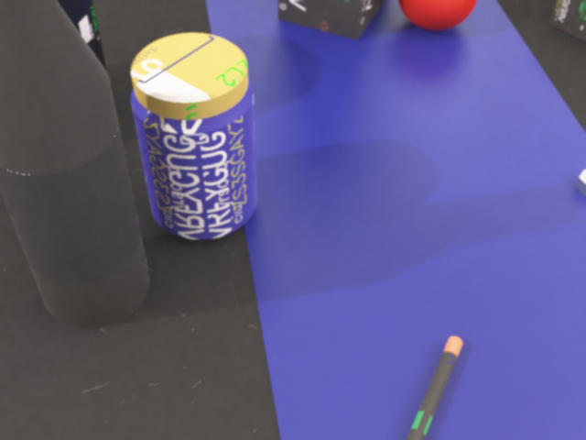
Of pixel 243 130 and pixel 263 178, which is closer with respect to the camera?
pixel 243 130

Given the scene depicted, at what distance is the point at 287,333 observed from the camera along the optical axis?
402mm

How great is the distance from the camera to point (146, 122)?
0.385 meters

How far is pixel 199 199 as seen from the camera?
16.35 inches

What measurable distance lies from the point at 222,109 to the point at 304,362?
139 millimetres

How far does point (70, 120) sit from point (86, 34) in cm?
17.6

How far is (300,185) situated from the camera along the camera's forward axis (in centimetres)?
48.1

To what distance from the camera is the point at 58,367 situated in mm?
387

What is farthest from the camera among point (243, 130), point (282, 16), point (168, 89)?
point (282, 16)

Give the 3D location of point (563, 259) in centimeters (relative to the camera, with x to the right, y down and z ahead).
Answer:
(16.1, 2.4, 44.1)

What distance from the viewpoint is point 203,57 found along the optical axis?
392 mm

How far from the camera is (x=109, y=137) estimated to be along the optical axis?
0.331 meters

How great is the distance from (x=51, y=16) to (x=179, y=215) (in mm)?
159

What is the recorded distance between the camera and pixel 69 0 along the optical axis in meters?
0.435

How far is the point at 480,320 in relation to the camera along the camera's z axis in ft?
1.345

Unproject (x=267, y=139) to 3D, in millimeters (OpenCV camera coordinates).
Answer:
(-17, -55, 511)

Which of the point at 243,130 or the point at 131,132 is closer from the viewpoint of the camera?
the point at 243,130

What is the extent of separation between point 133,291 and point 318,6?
299 millimetres

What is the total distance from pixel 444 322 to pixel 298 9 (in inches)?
12.03

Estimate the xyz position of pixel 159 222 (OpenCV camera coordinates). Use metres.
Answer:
(-0.080, 0.001, 0.445)

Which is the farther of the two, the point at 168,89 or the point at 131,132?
the point at 131,132

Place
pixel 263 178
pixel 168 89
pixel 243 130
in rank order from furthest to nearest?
pixel 263 178, pixel 243 130, pixel 168 89

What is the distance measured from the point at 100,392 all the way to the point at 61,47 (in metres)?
0.176
